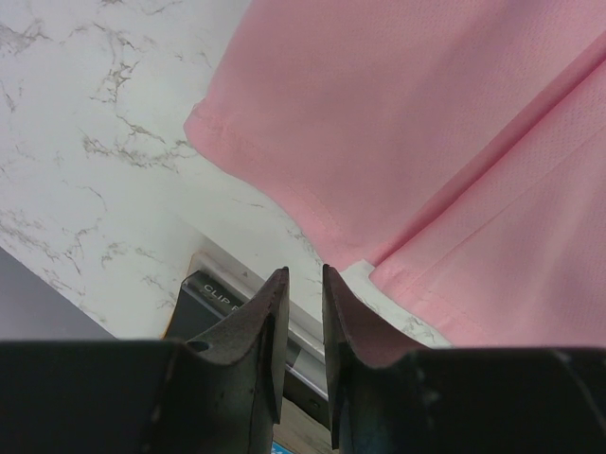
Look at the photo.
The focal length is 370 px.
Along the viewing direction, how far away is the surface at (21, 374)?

Estimated at 0.032 m.

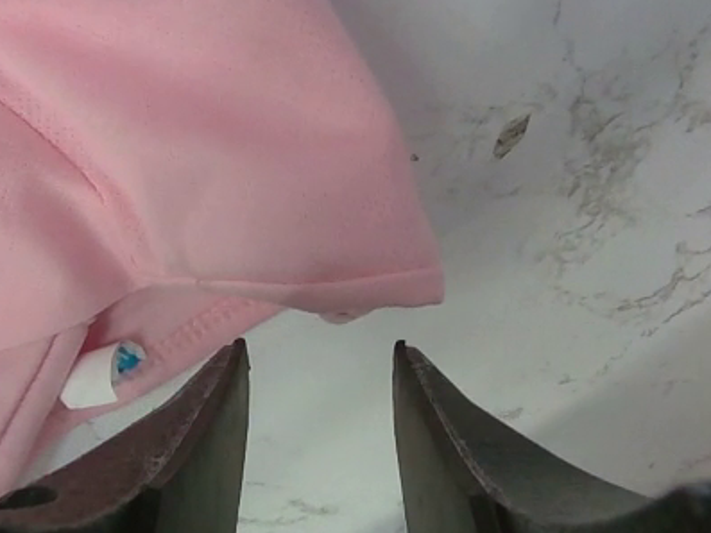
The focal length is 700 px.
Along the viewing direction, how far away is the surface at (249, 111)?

Estimated at 0.145 m.

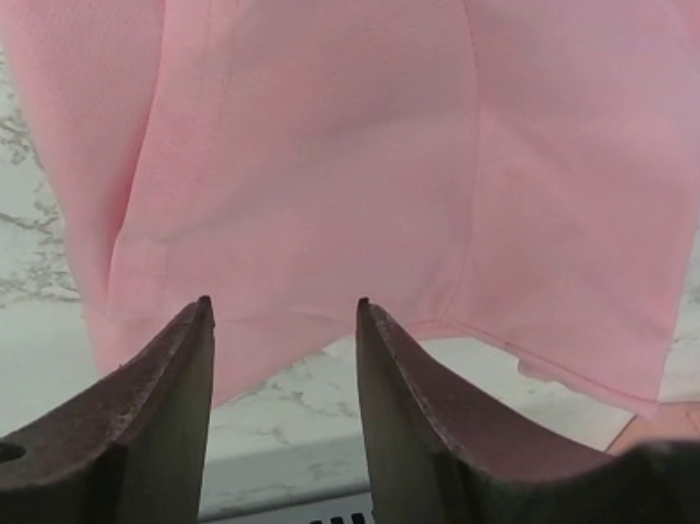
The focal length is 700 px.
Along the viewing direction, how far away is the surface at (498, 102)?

Estimated at 0.220 m.

